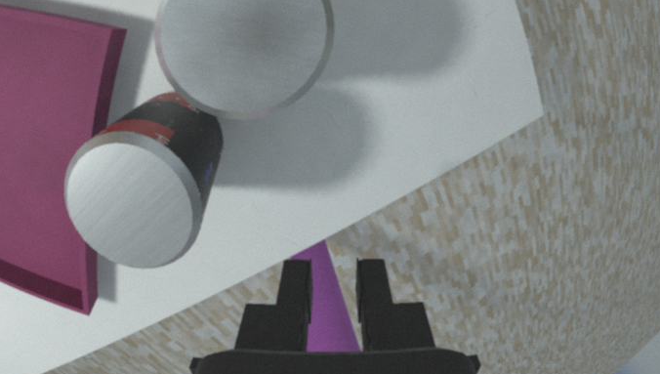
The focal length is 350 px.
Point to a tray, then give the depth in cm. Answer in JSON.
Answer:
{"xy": [17, 136], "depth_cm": 20.5}

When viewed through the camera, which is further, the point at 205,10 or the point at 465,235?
the point at 465,235

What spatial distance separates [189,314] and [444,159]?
43.44 inches

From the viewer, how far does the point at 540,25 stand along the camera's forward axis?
0.878m

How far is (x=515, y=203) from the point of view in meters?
1.151

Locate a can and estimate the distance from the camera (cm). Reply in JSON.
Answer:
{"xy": [145, 182], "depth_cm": 14.0}

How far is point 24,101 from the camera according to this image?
19.6cm

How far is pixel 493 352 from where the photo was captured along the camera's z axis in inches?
62.18

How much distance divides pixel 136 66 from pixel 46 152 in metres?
0.110

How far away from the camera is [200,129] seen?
0.190 meters

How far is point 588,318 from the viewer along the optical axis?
174.4 cm

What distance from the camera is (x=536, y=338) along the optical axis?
1643 mm

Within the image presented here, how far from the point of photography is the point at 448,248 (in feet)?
3.846

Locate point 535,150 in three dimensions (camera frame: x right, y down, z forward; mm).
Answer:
(721, -126, 1071)

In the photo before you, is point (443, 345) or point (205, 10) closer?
point (205, 10)

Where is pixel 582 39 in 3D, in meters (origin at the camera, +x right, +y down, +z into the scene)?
(0.884, -0.518, 0.919)

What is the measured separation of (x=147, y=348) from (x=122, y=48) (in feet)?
4.305

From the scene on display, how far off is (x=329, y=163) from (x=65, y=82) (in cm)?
21.9

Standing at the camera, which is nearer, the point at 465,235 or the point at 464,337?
the point at 465,235
